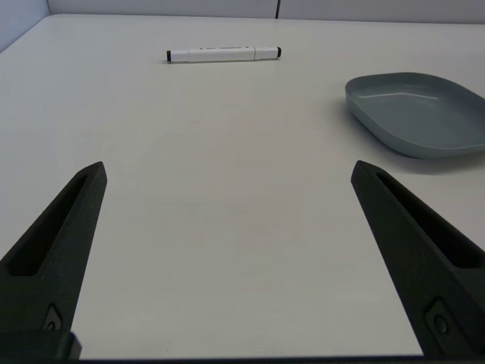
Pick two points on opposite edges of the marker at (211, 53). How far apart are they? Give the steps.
Physical size ≈ 15.1 cm
Endpoints: (166, 55), (280, 52)
Size in the image = sqrt((280 - 166)^2 + (55 - 52)^2) = 114 px
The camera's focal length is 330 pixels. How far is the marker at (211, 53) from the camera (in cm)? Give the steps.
Depth = focal length * physical size / size in the image = 330 * 15.1 / 114 = 43.7 cm
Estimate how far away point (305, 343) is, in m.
0.168
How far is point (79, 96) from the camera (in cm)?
35.9
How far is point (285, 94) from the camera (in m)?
0.367
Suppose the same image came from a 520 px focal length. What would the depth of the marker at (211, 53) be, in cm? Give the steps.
Depth = focal length * physical size / size in the image = 520 * 15.1 / 114 = 68.9 cm
